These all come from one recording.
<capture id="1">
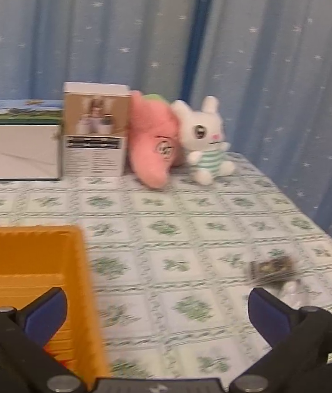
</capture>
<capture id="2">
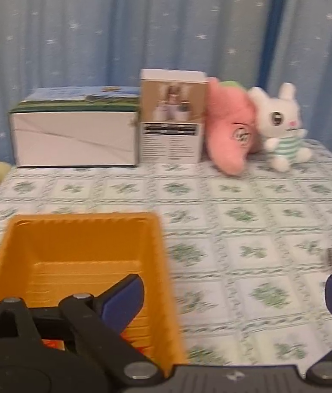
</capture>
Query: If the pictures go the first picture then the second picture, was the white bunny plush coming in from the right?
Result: no
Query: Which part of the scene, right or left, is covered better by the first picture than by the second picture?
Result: right
